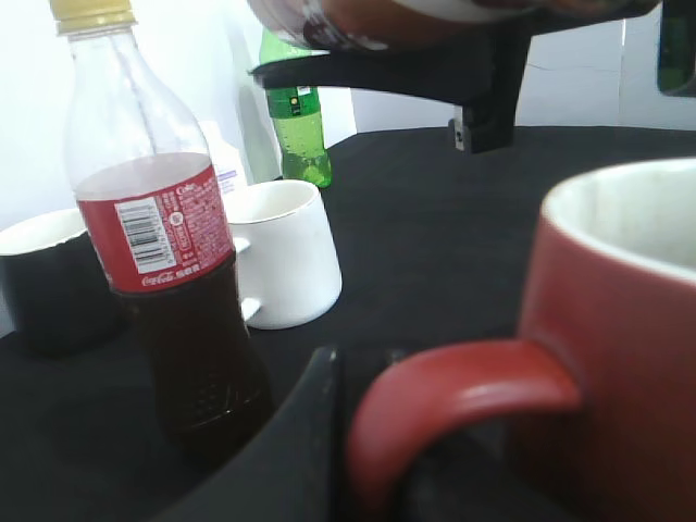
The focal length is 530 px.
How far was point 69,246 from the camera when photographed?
366mm

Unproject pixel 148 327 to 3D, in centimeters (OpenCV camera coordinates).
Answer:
(-8.8, 3.7, 23.6)

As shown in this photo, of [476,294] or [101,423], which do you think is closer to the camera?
[101,423]

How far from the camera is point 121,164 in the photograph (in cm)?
21.0

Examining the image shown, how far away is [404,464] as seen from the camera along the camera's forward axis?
0.07 meters

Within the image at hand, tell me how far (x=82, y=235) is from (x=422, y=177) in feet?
1.17

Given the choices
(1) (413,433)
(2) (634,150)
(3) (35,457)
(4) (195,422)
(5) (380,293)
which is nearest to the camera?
(1) (413,433)

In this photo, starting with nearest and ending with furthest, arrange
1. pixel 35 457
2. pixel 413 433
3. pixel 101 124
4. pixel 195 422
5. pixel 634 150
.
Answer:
pixel 413 433, pixel 101 124, pixel 195 422, pixel 35 457, pixel 634 150

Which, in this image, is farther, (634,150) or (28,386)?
(634,150)

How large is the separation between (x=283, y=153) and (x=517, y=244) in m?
0.30

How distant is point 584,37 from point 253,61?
1.323ft

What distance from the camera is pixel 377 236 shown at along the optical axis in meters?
0.48

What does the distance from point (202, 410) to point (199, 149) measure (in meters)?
0.12

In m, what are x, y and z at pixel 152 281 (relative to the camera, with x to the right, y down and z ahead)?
(-0.081, 0.016, 0.222)

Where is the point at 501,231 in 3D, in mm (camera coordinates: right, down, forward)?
(131, -10, 457)

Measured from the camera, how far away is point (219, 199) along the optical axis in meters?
0.24

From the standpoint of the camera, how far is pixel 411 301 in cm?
37.8

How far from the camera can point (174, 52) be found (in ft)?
1.78

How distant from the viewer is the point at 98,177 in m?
0.21

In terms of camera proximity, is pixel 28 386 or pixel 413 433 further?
pixel 28 386

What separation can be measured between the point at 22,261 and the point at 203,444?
0.20 meters

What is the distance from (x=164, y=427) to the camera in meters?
0.26

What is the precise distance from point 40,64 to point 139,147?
30.2cm
